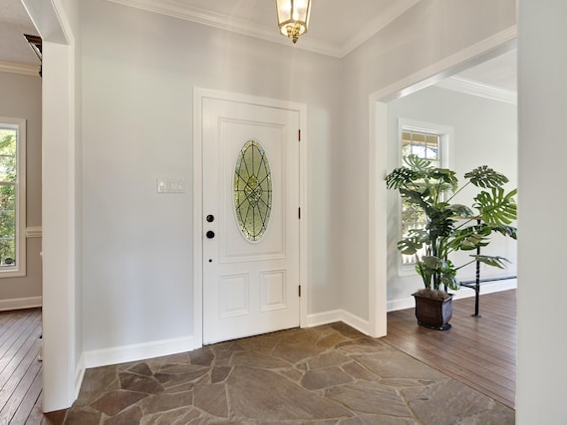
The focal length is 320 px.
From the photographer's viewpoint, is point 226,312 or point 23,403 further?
point 226,312

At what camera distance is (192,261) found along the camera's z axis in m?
2.75

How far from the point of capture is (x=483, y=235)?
123 inches

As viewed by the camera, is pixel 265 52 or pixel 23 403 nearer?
pixel 23 403

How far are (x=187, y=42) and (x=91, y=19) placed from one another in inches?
28.5

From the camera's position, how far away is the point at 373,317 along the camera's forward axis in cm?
303

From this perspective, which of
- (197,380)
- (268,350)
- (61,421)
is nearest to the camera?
(61,421)

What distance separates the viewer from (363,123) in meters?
3.14

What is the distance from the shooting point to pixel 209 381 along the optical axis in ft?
7.40

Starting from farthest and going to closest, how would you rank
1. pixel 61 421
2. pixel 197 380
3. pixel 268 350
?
pixel 268 350 → pixel 197 380 → pixel 61 421

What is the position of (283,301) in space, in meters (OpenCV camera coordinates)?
(0.00, 0.89, 3.17)

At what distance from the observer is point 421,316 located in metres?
3.33

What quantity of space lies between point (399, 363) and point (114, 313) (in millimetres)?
2308

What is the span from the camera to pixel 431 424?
6.04 feet

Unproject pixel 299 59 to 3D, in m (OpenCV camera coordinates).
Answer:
(0.16, -1.56, 3.21)

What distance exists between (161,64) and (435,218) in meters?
2.94

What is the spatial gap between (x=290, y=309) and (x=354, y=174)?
152 centimetres

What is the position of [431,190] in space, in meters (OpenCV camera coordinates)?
(1.61, -0.24, 3.42)

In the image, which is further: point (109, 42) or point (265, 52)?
point (265, 52)

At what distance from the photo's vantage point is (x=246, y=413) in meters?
1.93

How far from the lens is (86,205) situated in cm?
242

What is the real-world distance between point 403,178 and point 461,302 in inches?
83.3

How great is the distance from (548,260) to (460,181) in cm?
444
